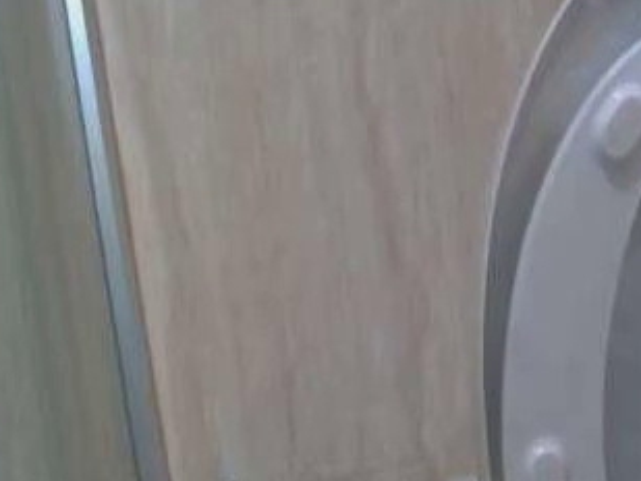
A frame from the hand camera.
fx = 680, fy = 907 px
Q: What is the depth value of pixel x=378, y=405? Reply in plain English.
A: The camera is 96.0 centimetres from pixel x=378, y=405.
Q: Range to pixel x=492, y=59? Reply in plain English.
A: 96.4 centimetres or so.
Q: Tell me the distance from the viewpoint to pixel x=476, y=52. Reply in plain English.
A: Roughly 96.6 centimetres.
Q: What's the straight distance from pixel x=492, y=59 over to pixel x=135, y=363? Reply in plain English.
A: 60.4 centimetres
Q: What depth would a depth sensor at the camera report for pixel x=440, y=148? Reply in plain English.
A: About 96.7 centimetres from the camera.
